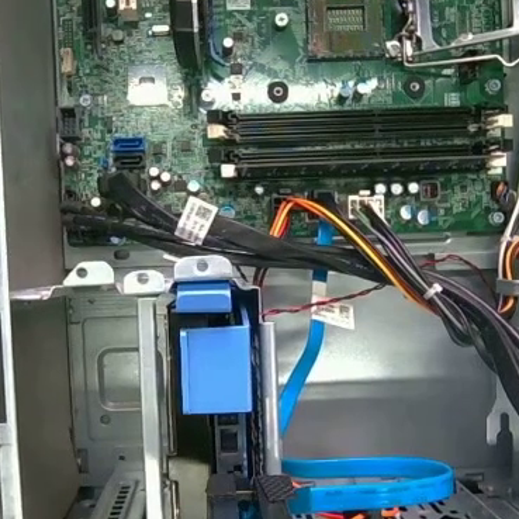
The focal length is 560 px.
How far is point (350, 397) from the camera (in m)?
0.328
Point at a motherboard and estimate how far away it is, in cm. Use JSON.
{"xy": [244, 76], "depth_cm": 30.3}
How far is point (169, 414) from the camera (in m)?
0.173
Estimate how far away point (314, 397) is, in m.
0.328
